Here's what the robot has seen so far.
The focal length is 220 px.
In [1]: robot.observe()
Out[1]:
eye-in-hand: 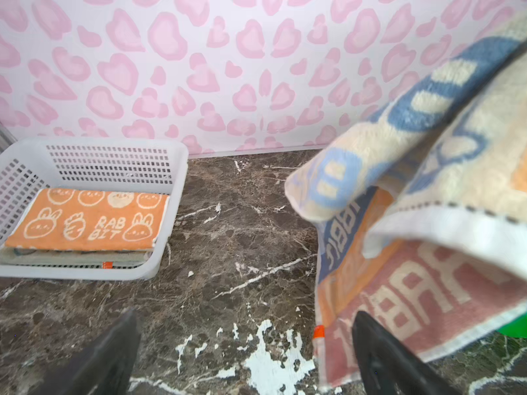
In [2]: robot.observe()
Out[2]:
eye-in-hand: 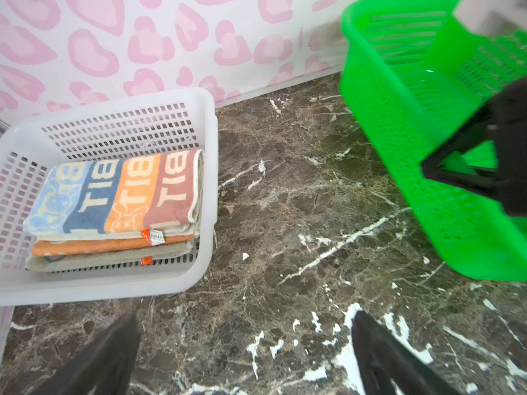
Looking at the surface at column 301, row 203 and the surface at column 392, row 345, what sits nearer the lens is the surface at column 392, row 345.
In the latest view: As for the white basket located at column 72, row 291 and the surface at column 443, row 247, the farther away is the surface at column 443, row 247.
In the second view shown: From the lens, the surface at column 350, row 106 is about 39.0 centimeters away.
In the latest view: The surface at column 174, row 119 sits 34.4 centimeters from the camera.
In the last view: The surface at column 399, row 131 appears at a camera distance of 28.3 centimeters.
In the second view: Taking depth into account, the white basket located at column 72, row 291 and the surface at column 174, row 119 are 25.2 centimeters apart.
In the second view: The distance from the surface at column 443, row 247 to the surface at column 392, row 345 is 26.8 centimeters.
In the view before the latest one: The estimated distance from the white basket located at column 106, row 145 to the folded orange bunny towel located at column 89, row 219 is 14.1 centimeters.
